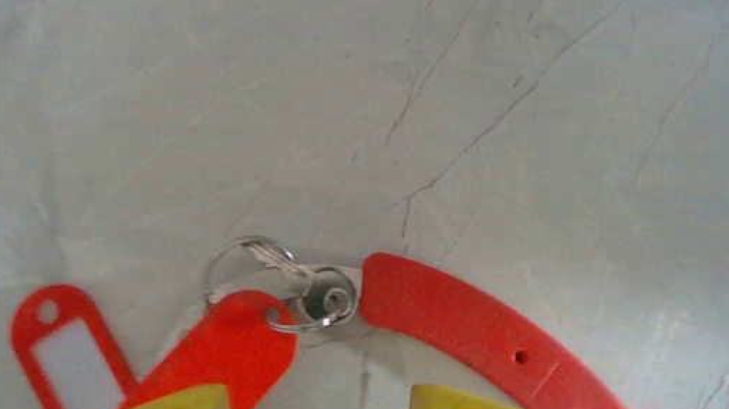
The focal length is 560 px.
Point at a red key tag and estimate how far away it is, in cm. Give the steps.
Pixel: (74, 365)
Opposite edges: (26, 376), (109, 332)
Apparent span = √((109 - 26)² + (376 - 332)²) = 94 px
Real span ≈ 2.3 cm
Distance from the camera = focal length · real span / apparent span = 560 · 2.3 / 94 = 13.7 cm
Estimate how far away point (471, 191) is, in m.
0.14
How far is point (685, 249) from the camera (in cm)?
13.6
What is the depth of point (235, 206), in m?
0.14
